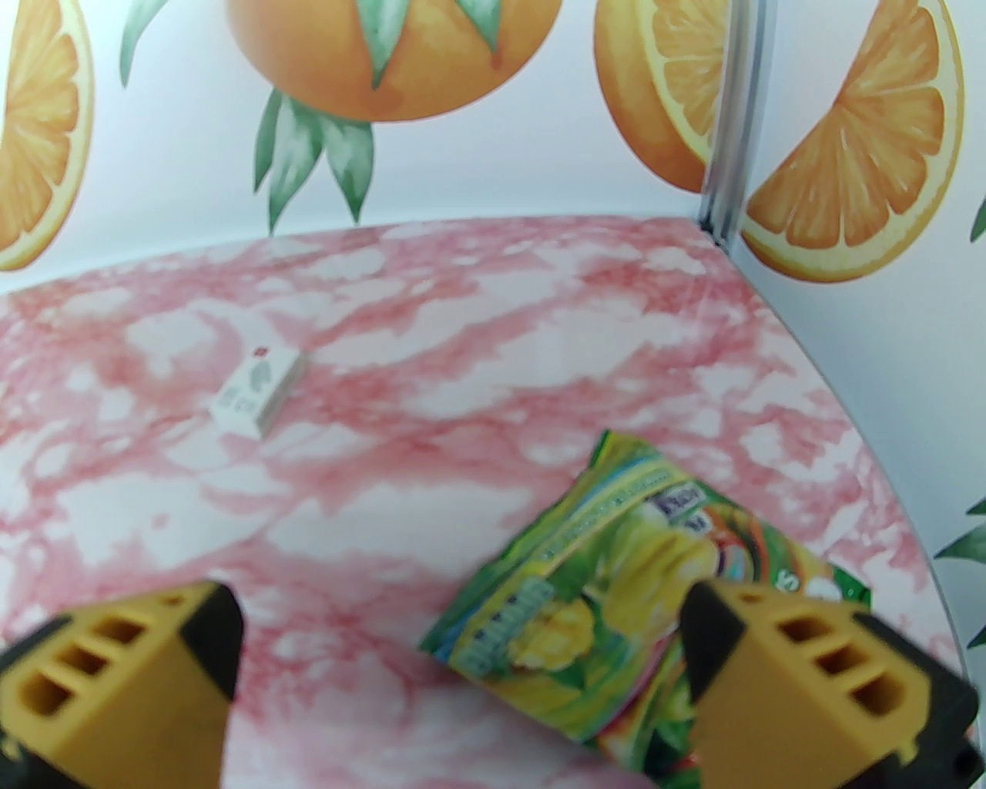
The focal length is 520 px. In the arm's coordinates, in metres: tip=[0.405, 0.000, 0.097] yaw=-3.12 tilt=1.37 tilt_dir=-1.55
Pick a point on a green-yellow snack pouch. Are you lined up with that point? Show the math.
Green-yellow snack pouch: at (566, 626)
Where the gripper would land if it went straight down: (468, 718)
Error right in the image ≈ 0.032 m
Error up in the image ≈ 0.025 m
Image right, in the arm's axes = (cos(yaw), sin(yaw)) = (cos(-3.12), sin(-3.12)) = (-1.000, -0.022)
Image up, in the arm's axes = (-sin(yaw), cos(yaw)) = (0.022, -1.000)
Move = error right * image right + error up * image up = 0.032 * (-1.000, -0.022) + 0.025 * (0.022, -1.000) = (-0.031, -0.026) m
Target = tip + move = (0.405, 0.000) + (-0.031, -0.026) = (0.374, -0.026) m
Distance to move = sqrt((-0.031)^2 + (-0.026)^2) = 0.040 m
Lined up (within 0.02 m)? 0.040 >= 0.02, so no
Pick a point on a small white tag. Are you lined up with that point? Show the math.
Small white tag: at (248, 404)
Where the gripper would land if it went straight down: (468, 718)
Error right in the image ≈ -0.107 m
Error up in the image ≈ 0.137 m
Image right, in the arm's axes = (cos(yaw), sin(yaw)) = (cos(-3.12), sin(-3.12)) = (-1.000, -0.022)
Image up, in the arm's axes = (-sin(yaw), cos(yaw)) = (0.022, -1.000)
Move = error right * image right + error up * image up = -0.107 * (-1.000, -0.022) + 0.137 * (0.022, -1.000) = (0.110, -0.135) m
Target = tip + move = (0.405, 0.000) + (0.110, -0.135) = (0.515, -0.135) m
Distance to move = sqrt(0.110^2 + (-0.135)^2) = 0.174 m
Lined up (within 0.02 m)? 0.174 >= 0.02, so no
